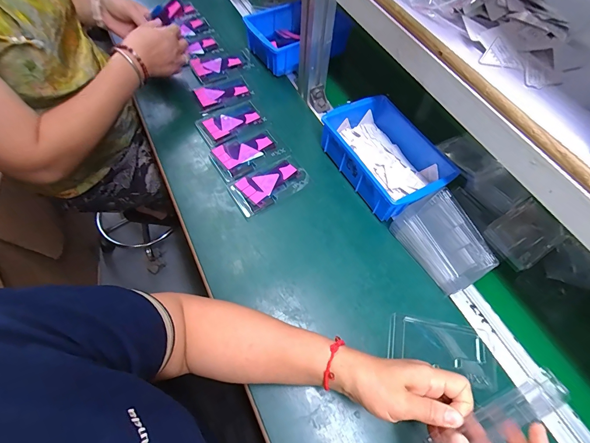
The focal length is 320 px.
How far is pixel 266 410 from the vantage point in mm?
378

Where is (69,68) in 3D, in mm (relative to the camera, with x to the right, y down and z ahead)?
(-372, -251, 530)

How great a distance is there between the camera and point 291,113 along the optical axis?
636 mm

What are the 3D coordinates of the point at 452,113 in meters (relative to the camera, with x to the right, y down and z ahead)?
(0.203, -0.140, 0.416)

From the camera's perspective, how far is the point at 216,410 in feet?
1.42

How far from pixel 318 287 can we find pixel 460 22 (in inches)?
14.45

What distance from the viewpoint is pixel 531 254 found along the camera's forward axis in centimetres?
46.4

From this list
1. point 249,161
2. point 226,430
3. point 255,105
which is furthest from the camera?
point 255,105

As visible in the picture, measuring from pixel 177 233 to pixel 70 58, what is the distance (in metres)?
0.70

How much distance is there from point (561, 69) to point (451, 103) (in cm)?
11.2

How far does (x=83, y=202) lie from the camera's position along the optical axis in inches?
28.88

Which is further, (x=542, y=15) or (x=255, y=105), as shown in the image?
(x=255, y=105)

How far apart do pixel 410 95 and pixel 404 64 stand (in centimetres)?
45.8

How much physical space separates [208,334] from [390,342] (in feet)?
0.75

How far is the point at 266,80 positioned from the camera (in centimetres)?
65.1

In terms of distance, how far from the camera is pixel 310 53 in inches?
21.61

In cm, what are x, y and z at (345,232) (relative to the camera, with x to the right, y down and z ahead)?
(7.8, 1.7, 49.4)

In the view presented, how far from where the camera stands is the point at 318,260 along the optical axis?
470 mm

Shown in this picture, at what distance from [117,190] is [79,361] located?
0.61 m

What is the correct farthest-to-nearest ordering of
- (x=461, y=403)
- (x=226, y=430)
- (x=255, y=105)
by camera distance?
(x=255, y=105) → (x=226, y=430) → (x=461, y=403)

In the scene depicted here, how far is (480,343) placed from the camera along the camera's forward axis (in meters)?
0.42

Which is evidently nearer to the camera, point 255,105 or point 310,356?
point 310,356

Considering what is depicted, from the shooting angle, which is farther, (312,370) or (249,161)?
(249,161)
